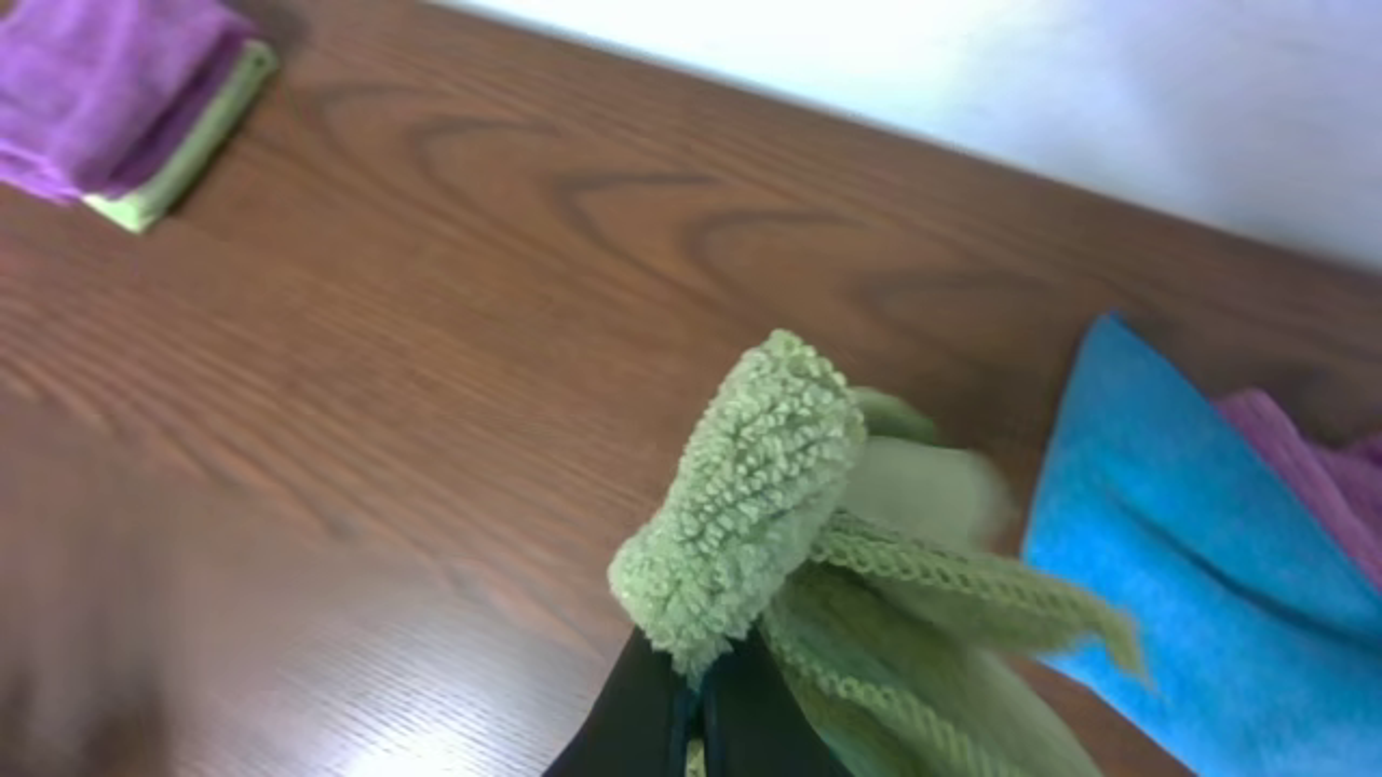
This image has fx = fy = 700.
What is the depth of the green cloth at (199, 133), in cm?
46.8
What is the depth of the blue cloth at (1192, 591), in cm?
30.6
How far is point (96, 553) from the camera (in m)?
0.42
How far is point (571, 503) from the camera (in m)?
0.40
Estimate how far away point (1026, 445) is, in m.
0.38
